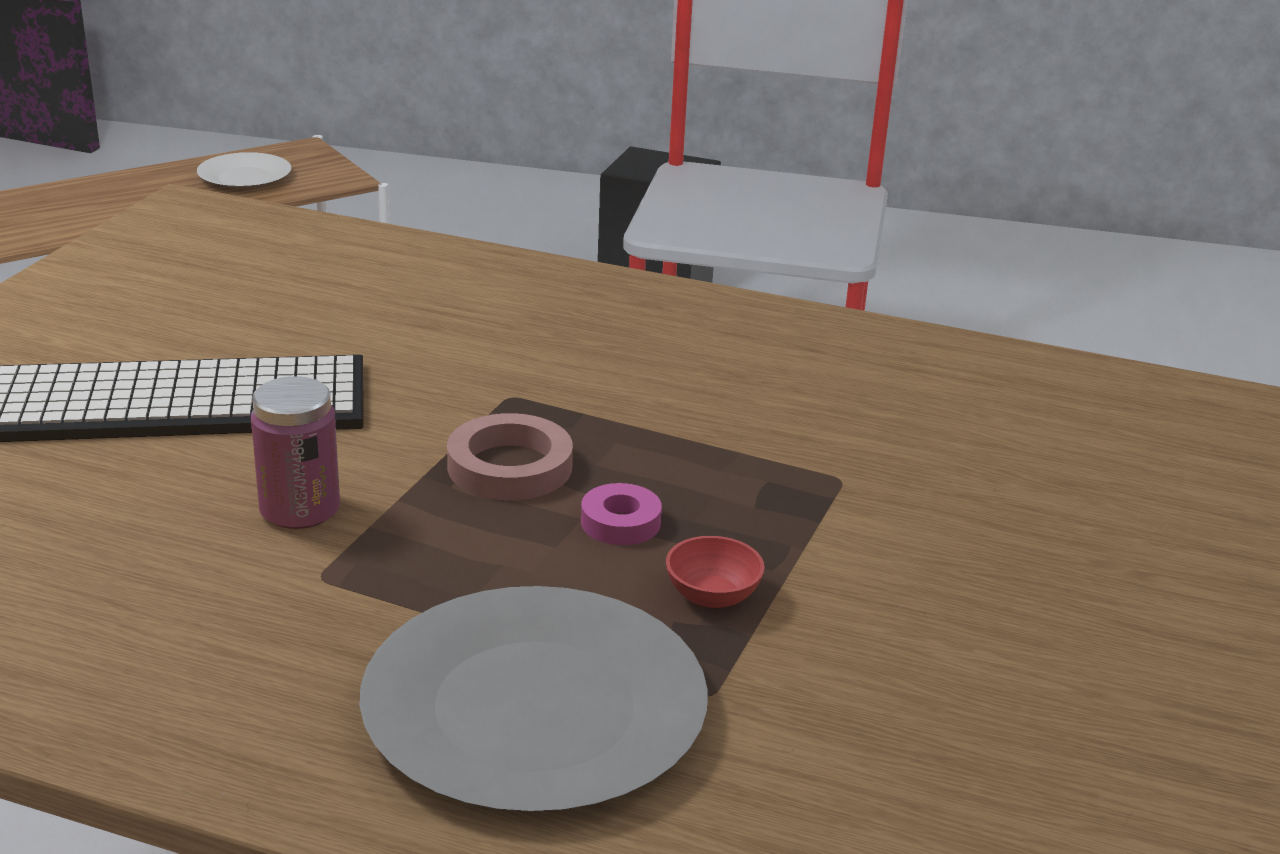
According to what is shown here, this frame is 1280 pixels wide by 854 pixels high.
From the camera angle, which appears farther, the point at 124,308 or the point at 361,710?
the point at 124,308

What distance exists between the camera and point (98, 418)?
1480mm

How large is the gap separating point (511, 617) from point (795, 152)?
3.05 meters

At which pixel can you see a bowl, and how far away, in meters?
(714, 570), 1.328 meters

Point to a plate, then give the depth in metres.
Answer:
(533, 698), 1.181 metres

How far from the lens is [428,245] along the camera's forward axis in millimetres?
1895

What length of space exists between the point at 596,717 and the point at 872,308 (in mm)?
2568

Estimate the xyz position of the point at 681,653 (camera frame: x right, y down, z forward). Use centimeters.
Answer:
(3.2, 17.2, 121.4)

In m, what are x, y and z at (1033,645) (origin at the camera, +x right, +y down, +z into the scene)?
(0.313, 0.174, 1.271)

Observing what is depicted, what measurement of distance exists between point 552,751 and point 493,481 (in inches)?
13.39

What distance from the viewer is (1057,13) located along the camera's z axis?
3842 millimetres

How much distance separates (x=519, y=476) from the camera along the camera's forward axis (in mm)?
1410

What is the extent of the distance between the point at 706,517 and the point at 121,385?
584 millimetres

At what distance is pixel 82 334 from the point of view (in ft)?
5.45

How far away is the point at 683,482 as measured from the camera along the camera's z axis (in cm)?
145.9

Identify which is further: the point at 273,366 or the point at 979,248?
the point at 979,248

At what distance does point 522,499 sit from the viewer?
1422mm

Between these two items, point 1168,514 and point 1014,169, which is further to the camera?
point 1014,169

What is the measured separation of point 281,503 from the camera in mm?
1349
